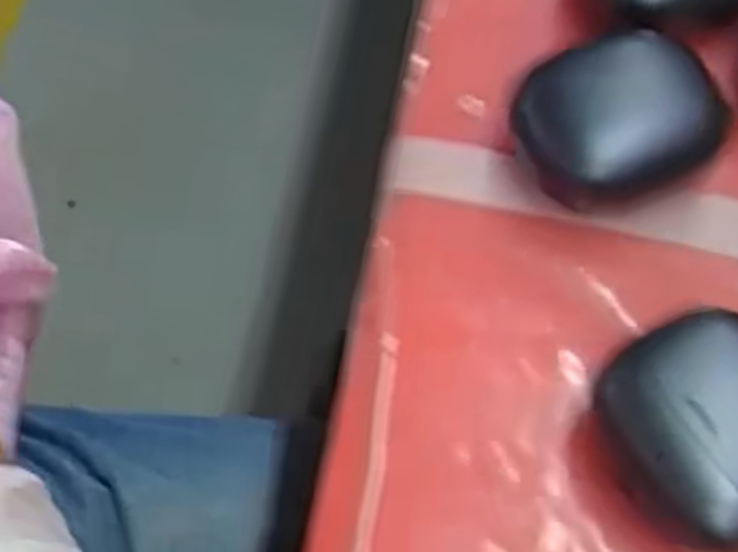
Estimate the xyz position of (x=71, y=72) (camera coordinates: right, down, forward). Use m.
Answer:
(-0.526, -0.359, 1.963)

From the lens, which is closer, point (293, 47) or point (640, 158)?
point (640, 158)

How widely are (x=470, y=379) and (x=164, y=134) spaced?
1.62 meters

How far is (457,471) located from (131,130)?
1.65m

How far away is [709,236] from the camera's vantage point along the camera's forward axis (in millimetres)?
309

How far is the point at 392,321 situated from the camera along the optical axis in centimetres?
29.4

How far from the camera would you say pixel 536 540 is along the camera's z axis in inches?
10.40

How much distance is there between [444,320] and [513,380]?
2.5 cm

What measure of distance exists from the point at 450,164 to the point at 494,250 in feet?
0.11

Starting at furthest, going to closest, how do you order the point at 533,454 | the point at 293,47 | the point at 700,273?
the point at 293,47 > the point at 700,273 > the point at 533,454

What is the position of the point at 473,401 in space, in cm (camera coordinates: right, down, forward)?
(2.7, 3.2, 27.9)

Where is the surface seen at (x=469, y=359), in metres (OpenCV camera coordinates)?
(0.026, 0.022, 0.286)

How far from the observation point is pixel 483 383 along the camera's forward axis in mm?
281

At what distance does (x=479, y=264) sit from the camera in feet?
0.99

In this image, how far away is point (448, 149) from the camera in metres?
0.33

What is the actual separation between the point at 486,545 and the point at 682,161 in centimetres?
11.9

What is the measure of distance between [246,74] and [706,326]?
160.0 cm

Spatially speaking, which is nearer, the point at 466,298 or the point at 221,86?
the point at 466,298

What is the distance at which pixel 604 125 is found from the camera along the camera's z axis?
11.49 inches

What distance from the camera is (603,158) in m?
0.29

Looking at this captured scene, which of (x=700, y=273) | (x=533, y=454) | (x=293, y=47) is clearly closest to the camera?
(x=533, y=454)

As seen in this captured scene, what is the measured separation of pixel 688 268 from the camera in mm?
301
